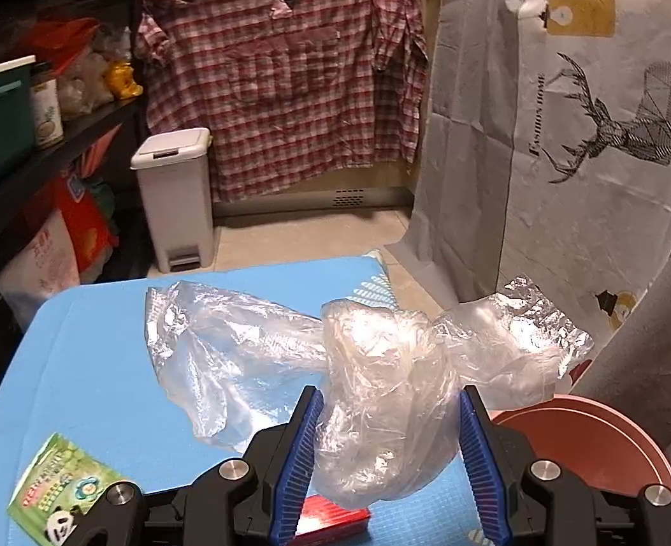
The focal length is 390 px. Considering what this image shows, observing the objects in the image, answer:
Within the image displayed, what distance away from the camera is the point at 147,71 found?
90.9cm

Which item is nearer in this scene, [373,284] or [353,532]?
[353,532]

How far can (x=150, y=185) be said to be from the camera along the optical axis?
88.4 centimetres

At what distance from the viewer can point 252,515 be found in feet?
0.212

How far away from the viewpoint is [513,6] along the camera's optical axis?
475 millimetres

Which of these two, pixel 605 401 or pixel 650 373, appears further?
pixel 605 401

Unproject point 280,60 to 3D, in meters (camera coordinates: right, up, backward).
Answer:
(-0.171, 0.590, -0.976)

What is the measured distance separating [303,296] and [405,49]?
880 mm

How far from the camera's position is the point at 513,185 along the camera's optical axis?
0.581m

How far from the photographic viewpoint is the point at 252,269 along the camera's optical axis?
0.490 meters

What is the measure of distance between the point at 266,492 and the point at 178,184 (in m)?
0.961

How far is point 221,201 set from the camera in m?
1.160

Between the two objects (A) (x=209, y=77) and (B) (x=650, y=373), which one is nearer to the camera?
(B) (x=650, y=373)

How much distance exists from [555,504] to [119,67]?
3.907ft

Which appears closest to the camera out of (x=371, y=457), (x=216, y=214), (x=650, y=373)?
(x=371, y=457)

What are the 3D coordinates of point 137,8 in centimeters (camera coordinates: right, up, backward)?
(-56.9, 71.9, -79.3)

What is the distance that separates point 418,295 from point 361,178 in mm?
507

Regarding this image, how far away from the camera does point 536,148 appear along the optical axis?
499 millimetres

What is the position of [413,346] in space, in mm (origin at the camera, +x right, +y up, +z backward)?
(24, -23, -121)

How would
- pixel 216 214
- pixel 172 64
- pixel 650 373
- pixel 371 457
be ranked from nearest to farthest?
pixel 371 457 → pixel 650 373 → pixel 172 64 → pixel 216 214

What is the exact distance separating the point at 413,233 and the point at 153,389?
924mm

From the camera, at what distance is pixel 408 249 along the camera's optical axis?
1.128 m

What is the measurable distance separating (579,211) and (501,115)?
0.782ft
